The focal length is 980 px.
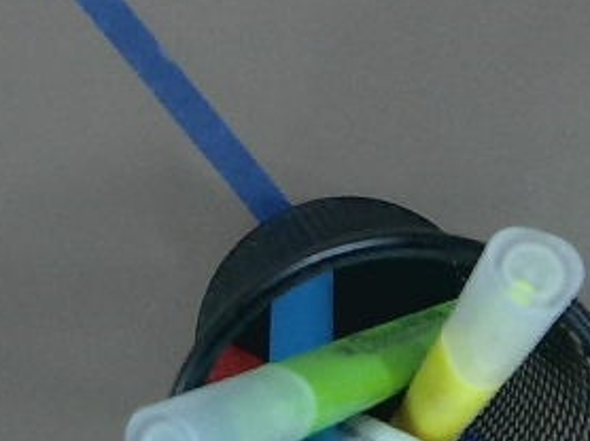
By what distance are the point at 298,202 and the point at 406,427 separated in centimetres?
7.7

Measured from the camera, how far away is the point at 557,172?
0.276 m

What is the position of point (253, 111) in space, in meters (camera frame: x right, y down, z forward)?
(-0.011, -0.030, 0.268)

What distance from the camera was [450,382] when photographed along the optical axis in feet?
0.632

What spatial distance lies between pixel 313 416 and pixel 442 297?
85mm

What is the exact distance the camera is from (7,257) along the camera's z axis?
26.8 cm

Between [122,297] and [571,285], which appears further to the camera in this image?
[122,297]

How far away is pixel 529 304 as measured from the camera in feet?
0.542

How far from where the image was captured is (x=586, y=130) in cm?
27.5

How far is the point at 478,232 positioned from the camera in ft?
0.907

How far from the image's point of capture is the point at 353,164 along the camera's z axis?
27.2 cm

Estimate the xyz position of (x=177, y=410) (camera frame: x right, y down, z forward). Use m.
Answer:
(-0.020, 0.031, 0.165)

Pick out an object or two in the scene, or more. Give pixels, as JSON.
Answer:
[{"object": "black mesh cup", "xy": [296, 232]}]

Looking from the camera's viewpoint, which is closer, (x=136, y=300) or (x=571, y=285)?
(x=571, y=285)

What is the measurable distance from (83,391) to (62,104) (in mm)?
79

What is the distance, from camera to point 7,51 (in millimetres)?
262

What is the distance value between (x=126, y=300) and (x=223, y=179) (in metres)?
0.043
